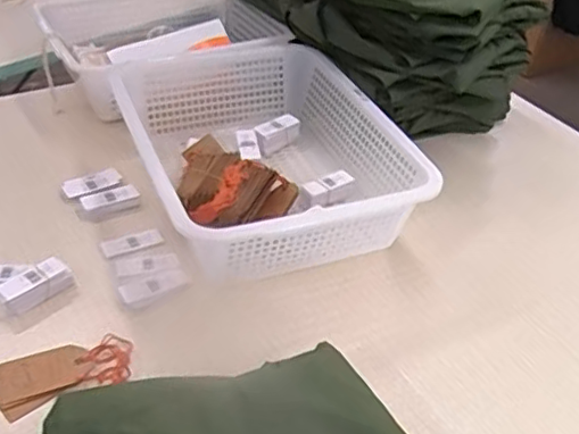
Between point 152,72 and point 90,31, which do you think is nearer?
point 152,72

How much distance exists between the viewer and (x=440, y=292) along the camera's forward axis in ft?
2.975

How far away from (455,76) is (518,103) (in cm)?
39.2

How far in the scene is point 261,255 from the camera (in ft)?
2.742

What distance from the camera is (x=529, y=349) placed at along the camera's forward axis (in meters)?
0.839

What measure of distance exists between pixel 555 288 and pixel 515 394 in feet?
0.797

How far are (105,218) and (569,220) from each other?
2.584 feet

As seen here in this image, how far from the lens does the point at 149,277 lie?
88.2 centimetres

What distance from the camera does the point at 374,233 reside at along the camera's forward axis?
2.899ft

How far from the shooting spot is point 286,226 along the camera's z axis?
0.798 metres

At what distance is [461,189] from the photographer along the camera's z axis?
115.4cm

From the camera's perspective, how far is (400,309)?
2.867 feet

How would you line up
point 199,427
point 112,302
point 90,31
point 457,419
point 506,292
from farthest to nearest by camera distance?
point 90,31, point 506,292, point 112,302, point 457,419, point 199,427

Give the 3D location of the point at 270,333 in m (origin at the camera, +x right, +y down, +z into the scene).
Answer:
(-0.024, 0.145, 0.821)

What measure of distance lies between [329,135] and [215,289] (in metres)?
0.378

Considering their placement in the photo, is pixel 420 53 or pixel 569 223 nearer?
pixel 420 53

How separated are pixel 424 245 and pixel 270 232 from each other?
295 mm

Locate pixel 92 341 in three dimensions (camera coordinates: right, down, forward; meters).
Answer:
(-0.232, 0.147, 0.782)

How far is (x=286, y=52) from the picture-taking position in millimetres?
1158

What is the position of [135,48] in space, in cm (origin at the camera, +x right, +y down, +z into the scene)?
(-26.0, -28.6, 113.1)

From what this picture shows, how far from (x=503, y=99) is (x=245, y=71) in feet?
1.528

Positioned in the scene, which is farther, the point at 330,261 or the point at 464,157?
the point at 464,157

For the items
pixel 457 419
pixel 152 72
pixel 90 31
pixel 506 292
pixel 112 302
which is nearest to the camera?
pixel 457 419
